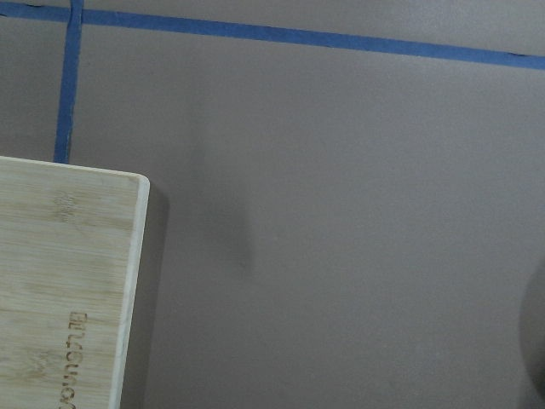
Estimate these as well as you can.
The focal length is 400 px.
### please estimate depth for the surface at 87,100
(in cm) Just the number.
25.9

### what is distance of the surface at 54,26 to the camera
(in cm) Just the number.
26.0

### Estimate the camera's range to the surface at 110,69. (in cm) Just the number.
26.1

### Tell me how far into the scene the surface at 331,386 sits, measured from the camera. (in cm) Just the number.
26.3

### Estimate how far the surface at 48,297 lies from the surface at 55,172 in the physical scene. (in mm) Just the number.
75

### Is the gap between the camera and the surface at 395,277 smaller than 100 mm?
No

